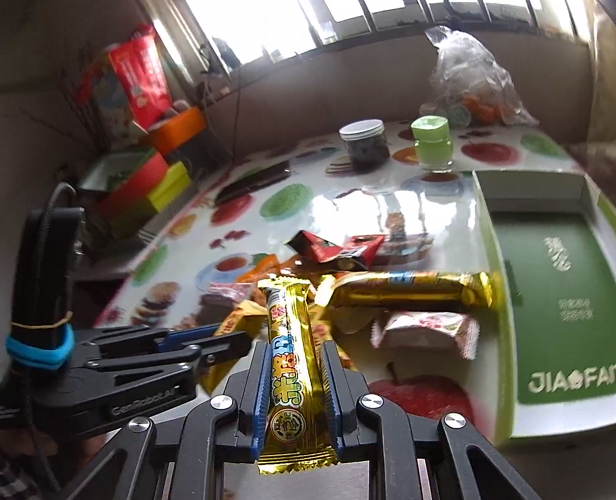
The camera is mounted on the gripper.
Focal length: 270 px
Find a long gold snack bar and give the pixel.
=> (294, 354)
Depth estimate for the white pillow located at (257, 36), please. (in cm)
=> No white pillow in view, so I can't say.
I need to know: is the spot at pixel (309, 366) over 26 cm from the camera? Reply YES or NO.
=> NO
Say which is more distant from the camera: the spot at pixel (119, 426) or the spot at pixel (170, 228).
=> Comparing the spot at pixel (170, 228) and the spot at pixel (119, 426), the more distant object is the spot at pixel (170, 228).
